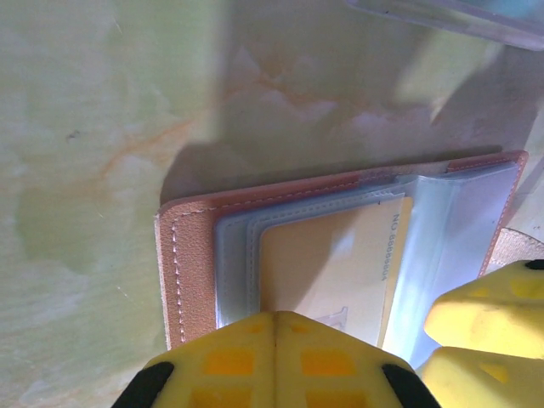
Query: Depth reading at point (461, 291)?
Result: 10.8 centimetres
Query: So how far away from us is point (152, 99) in this picture?
Result: 6.5 centimetres
Query: How far apart are point (172, 358) and point (374, 240) in real space, point to point?
Result: 7.2 centimetres
Query: What's the distance from my viewpoint to point (403, 119)?
Result: 10.5 centimetres
